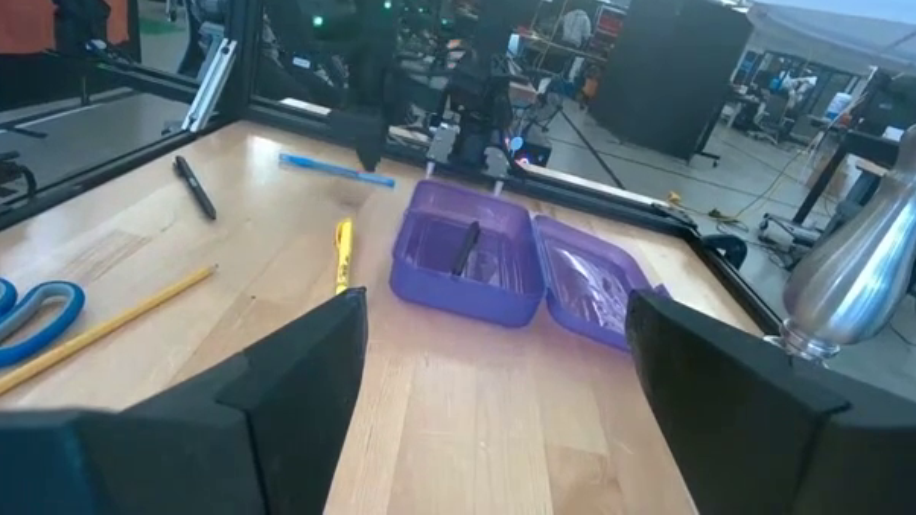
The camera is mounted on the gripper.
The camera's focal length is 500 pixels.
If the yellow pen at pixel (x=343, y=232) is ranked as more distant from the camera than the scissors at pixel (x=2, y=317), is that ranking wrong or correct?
correct
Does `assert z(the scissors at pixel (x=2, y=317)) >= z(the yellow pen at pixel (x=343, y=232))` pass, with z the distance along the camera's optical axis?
no
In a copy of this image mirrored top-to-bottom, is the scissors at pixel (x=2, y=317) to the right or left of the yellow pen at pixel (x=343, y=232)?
left
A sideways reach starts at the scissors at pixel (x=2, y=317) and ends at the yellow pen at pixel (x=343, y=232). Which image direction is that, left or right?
right
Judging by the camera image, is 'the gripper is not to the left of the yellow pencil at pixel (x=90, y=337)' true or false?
true
